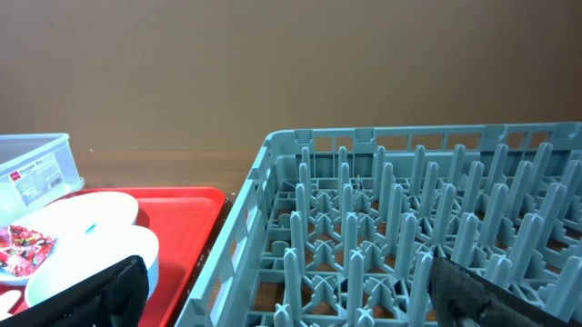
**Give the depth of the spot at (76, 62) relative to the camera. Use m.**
roughly 0.638 m

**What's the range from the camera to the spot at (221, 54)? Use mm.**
roughly 587 mm

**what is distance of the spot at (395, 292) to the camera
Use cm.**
roughly 28.9 cm

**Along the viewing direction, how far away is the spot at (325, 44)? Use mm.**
roughly 552 mm

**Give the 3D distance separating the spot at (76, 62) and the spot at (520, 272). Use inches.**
roughly 33.0 in

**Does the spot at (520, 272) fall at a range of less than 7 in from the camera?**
no

